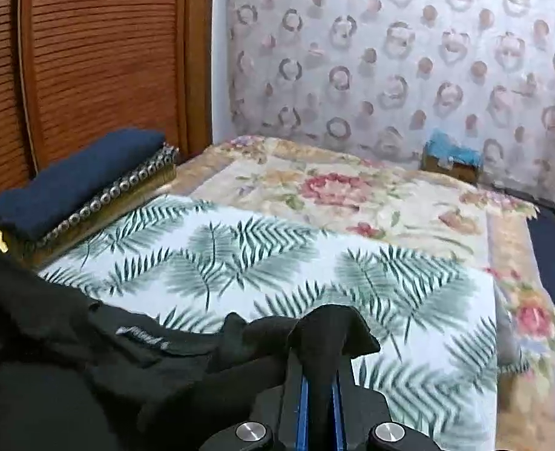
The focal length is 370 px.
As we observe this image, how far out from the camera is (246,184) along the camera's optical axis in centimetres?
128.8

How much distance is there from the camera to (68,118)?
972mm

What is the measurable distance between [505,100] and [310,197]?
1.261 metres

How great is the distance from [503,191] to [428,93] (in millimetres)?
656

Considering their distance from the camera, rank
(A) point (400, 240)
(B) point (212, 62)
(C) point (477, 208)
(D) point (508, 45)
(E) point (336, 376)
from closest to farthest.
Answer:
(E) point (336, 376) → (A) point (400, 240) → (C) point (477, 208) → (D) point (508, 45) → (B) point (212, 62)

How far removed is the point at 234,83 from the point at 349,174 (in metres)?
1.286

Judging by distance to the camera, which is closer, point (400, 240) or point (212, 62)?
point (400, 240)

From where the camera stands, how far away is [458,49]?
5.421ft

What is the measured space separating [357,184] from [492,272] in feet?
1.922

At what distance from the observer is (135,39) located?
112.3 cm

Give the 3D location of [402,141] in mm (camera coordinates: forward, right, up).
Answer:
(2005, 686, 478)

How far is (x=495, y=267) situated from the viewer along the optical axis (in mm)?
890

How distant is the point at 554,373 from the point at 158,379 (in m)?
0.744

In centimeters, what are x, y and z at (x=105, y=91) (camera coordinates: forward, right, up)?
(107.9, -55.7, 43.7)

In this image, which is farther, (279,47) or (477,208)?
(279,47)

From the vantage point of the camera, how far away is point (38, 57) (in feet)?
2.648

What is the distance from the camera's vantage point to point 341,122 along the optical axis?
6.954 feet

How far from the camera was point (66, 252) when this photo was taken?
0.430 m

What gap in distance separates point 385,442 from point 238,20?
95.81 inches

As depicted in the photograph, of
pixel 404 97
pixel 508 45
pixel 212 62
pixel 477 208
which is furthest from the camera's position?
pixel 212 62

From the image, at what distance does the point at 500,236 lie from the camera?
1.031 m

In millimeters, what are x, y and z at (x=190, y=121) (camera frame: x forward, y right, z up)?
(1534, -368, 438)

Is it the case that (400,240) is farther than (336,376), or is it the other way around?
(400,240)
